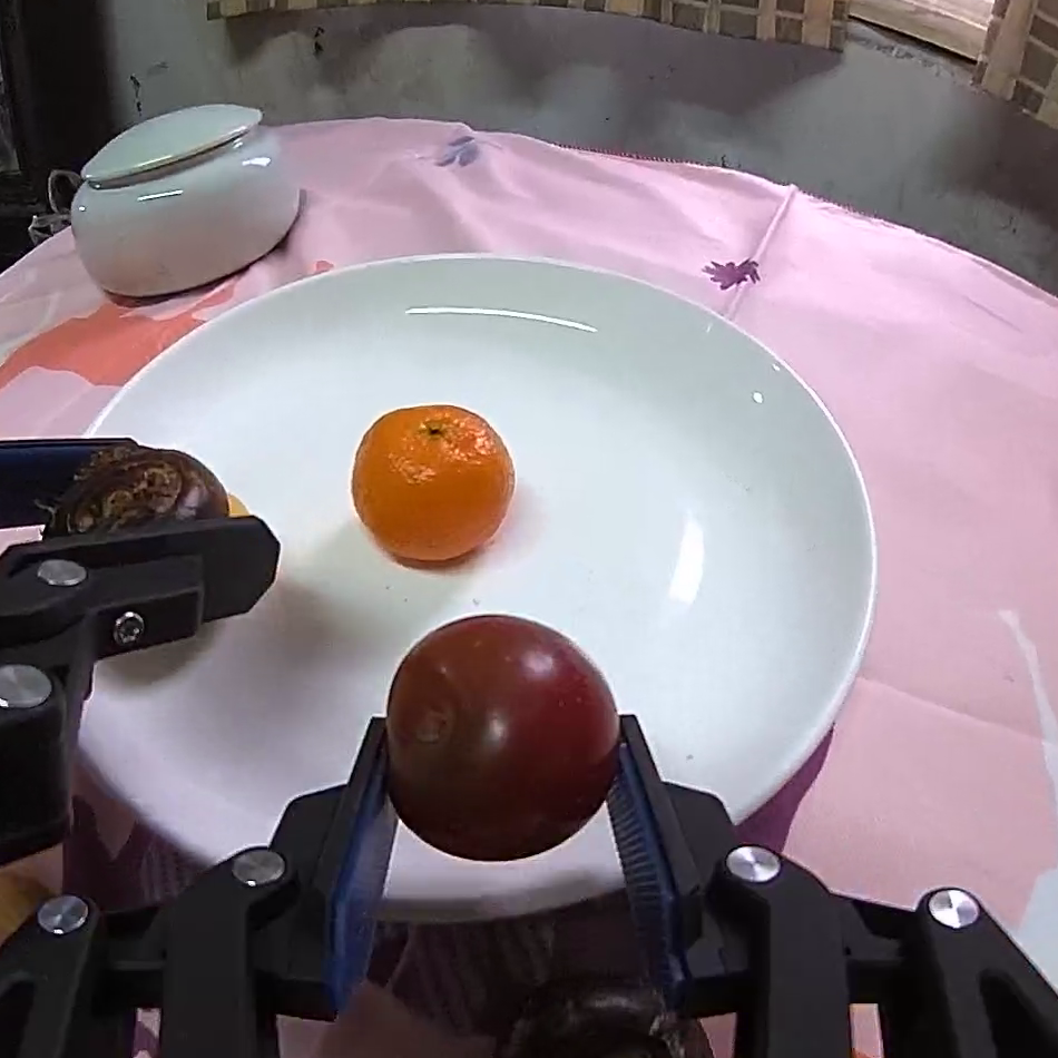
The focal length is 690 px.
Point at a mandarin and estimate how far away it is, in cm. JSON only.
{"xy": [433, 477], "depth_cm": 18.0}
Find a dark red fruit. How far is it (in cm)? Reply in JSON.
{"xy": [501, 718], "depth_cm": 9.3}
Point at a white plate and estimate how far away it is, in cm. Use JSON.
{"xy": [686, 527], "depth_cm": 21.0}
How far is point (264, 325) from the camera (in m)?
0.253
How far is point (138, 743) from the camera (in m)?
0.148
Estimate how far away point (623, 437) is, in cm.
23.7
